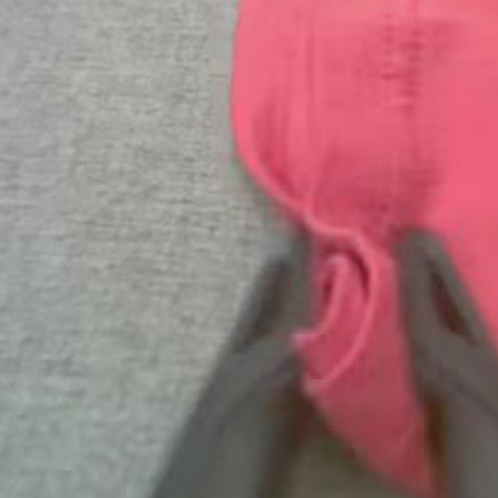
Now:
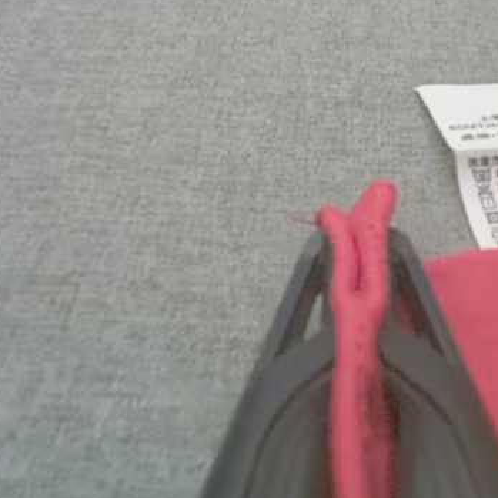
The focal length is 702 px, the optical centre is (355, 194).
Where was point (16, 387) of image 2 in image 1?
[6, 66]
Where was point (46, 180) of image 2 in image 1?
out of view
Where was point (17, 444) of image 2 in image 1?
[8, 98]
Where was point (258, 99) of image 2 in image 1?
out of view
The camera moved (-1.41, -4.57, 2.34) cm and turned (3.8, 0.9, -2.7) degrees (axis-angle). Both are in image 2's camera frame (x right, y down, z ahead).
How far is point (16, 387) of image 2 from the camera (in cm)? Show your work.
Match in image 1: (6, 66)
Lens distortion: small
Without the rotation = (6, 66) rotated by (-3.8, -0.9, 2.7) degrees = (1, 96)
Parallax in y = 96 − 387 = -291 px
Pixels from centre = 96 − 194 = -98 px
Depth = (focal length × move down − pixels from centre × move ahead) / parallax = (702 × (-4.57) − (-98) × 2.34) / (-291) = (-3208.14 − (-229.32)) / (-291) = -2978.82 / (-291) = 10.2 cm
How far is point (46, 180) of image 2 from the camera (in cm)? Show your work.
Match in image 1: out of view, so can't triangulate
Depth ≈ 13.1 cm
